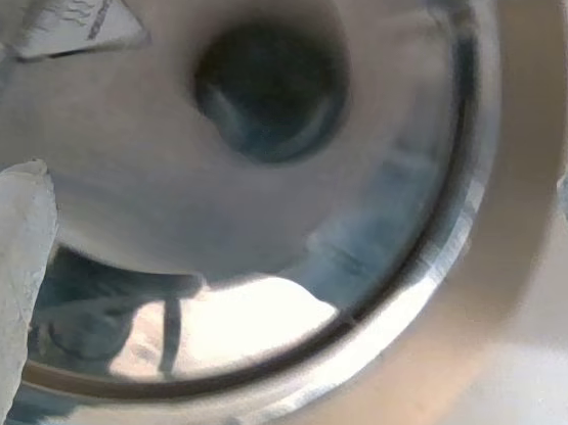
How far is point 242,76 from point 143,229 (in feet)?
0.210

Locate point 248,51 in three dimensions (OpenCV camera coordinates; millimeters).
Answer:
(-13, -57, 236)

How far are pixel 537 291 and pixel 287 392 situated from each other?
11.4 centimetres

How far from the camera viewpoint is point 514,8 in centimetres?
27.2

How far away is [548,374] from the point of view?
274 mm

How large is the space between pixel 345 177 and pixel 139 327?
9.2 centimetres

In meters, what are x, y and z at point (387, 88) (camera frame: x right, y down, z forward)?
(0.039, -0.047, 0.253)

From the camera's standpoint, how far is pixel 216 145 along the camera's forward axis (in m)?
0.232

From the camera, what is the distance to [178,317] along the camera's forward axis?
226 mm

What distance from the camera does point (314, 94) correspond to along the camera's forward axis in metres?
0.243

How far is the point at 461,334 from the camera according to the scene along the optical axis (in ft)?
0.854

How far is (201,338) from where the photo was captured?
0.746 feet

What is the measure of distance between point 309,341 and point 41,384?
92 millimetres

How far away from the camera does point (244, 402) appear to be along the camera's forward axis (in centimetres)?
23.0

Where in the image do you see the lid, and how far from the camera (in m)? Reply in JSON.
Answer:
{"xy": [171, 140], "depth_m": 0.227}
